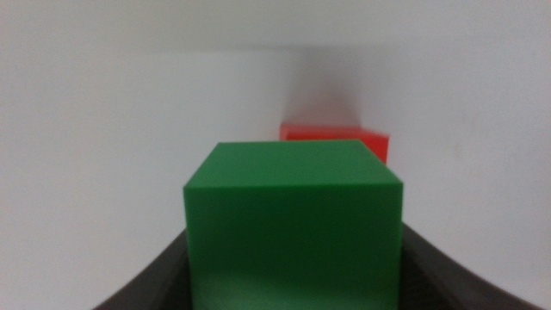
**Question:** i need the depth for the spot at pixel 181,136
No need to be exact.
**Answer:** 23 cm

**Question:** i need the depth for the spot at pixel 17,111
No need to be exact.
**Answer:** 23 cm

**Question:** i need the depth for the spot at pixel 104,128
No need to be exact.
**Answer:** 23 cm

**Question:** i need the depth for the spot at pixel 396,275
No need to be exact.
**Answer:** 9 cm

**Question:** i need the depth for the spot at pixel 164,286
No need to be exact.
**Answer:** 8 cm

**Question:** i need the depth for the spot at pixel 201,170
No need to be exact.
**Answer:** 12 cm

